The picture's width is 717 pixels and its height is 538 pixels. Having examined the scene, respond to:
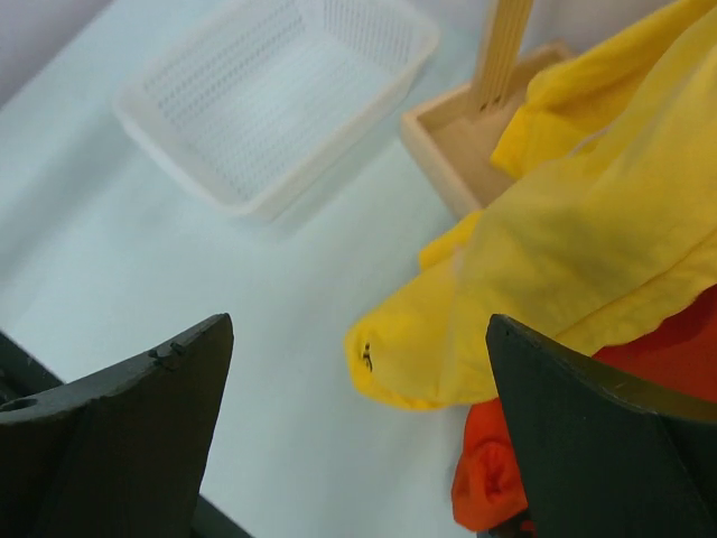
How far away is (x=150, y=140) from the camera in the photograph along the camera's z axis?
0.50 meters

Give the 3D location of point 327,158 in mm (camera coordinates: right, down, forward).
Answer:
(-44, -139, 539)

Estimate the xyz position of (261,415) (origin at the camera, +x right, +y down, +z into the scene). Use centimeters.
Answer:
(-11.2, 15.8, 48.2)

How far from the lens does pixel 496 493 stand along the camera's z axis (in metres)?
0.35

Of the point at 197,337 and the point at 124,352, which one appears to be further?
the point at 124,352

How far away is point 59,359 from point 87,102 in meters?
0.39

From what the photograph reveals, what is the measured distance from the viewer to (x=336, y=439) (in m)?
0.47

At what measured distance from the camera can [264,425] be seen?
1.569ft

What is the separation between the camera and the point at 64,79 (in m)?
0.69

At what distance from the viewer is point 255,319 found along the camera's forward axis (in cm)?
52.0

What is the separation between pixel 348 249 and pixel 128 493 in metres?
0.46

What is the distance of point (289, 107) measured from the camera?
0.62m

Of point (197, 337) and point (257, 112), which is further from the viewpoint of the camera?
point (257, 112)

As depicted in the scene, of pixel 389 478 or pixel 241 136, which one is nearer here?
pixel 389 478

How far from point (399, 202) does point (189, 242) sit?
0.900 feet

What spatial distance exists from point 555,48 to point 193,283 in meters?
0.55

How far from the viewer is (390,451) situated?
457 mm

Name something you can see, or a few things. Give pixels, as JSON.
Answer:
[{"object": "shorts", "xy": [583, 235]}]
